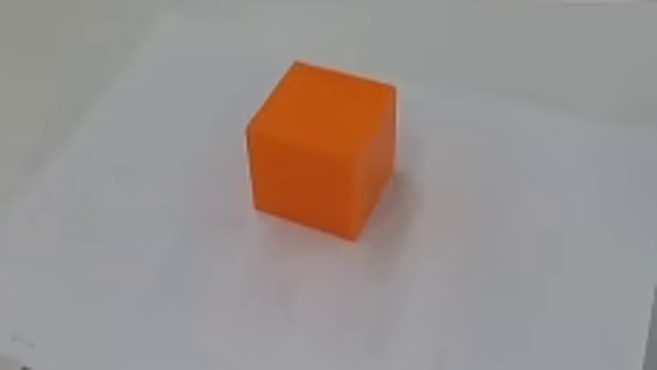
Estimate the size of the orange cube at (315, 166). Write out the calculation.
Real span: about 6.8 cm
Endpoints: (298, 221), (344, 73)
Span in the image = sqrt((344 - 298)^2 + (221 - 73)^2) = 155 px
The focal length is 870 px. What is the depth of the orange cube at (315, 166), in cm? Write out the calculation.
Distance from the camera = focal length * real span / span in the image = 870 * 6.8 / 155 = 38.2 cm
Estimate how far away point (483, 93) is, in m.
0.645
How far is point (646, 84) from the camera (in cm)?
64.1
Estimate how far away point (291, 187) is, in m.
0.370
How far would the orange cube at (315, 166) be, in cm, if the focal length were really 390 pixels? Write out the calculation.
Distance from the camera = focal length * real span / span in the image = 390 * 6.8 / 155 = 17.1 cm
